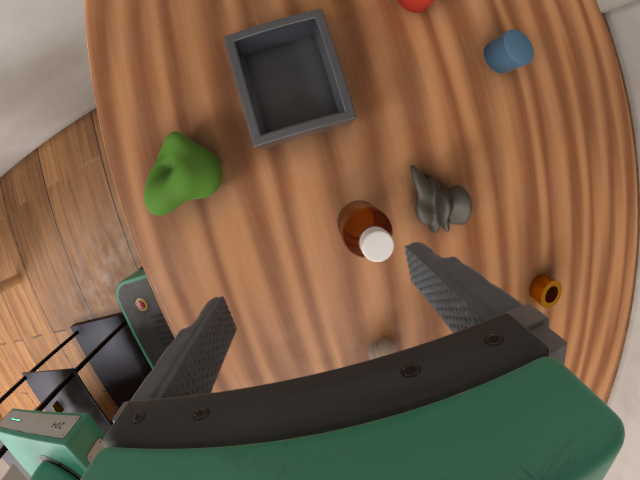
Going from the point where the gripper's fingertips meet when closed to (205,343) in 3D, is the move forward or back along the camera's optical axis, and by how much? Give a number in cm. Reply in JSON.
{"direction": "back", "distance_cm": 4.4}

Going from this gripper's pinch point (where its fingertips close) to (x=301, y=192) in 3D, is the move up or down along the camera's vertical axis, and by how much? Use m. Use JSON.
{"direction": "up", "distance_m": 0.081}

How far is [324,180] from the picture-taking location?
338 millimetres

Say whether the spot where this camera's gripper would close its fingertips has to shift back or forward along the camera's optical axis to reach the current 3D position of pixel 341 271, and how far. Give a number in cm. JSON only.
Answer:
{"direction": "forward", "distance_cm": 18.0}

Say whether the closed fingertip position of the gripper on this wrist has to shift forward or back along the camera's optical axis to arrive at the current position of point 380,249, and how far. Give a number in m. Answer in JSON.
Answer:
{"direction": "forward", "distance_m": 0.060}

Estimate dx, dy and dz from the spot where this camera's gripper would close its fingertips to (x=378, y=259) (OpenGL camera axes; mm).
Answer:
(48, 14, -62)

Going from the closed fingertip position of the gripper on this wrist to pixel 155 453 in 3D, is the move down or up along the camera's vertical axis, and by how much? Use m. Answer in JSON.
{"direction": "down", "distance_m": 0.017}

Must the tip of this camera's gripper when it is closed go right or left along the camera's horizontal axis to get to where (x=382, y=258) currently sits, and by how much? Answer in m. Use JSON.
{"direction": "right", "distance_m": 0.051}

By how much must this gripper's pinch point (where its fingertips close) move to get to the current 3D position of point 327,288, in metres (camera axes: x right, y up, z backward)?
(0.010, -0.028, -0.185)

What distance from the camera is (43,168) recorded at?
104.4cm

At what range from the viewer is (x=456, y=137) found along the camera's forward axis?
329 millimetres

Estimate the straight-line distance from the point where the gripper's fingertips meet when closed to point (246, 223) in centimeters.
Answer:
18.9

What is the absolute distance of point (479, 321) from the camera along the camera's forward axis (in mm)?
90

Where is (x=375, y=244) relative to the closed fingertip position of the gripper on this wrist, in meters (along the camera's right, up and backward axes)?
(0.045, 0.026, -0.059)

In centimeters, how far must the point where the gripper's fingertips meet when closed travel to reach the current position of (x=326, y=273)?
18.1

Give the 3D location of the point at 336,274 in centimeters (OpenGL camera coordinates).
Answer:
(1.9, -4.0, -36.4)

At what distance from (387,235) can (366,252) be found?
2.1 centimetres

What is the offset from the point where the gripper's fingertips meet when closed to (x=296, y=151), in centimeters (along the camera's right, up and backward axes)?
(-2.4, 12.5, -14.7)

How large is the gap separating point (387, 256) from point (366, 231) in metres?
0.026

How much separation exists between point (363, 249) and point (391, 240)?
23 mm
